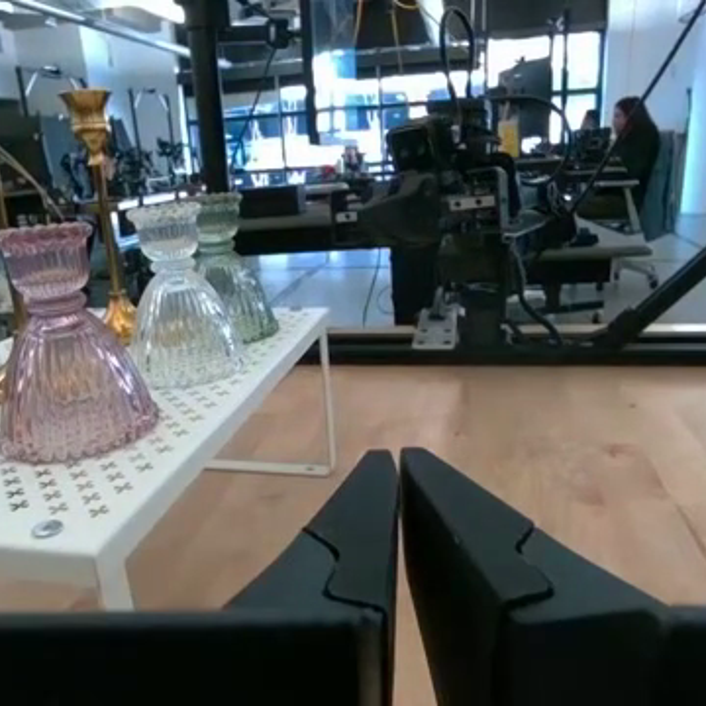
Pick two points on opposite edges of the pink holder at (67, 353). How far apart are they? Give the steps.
Real size ~ 9.6 cm
Opposite edges: (73, 222), (80, 459)
Apparent size = sqrt((80 - 73)**2 + (459 - 222)**2) = 237 px
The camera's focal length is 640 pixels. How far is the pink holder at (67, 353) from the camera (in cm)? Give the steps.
Distance = focal length * real size / apparent size = 640 * 9.6 / 237 = 25.9 cm
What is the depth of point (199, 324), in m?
0.347
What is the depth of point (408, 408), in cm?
64.0
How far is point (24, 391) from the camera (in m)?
0.256
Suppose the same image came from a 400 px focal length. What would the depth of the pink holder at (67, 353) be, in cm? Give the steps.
Distance = focal length * real size / apparent size = 400 * 9.6 / 237 = 16.2 cm
